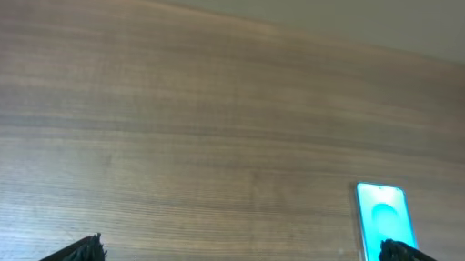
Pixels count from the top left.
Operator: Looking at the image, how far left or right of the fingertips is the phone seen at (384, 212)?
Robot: right by 17.4 centimeters
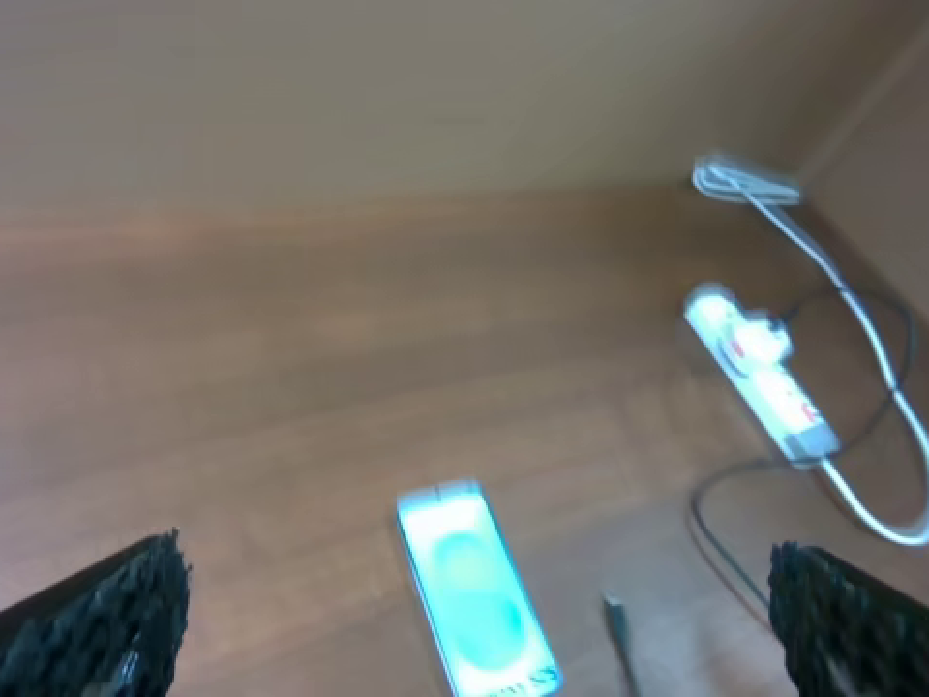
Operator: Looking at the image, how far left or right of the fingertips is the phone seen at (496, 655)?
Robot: right by 0.4 centimeters
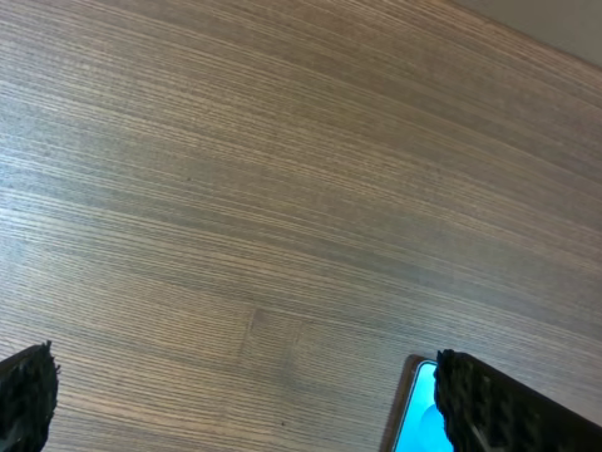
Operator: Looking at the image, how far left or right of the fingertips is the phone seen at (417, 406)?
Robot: right by 12.7 centimeters
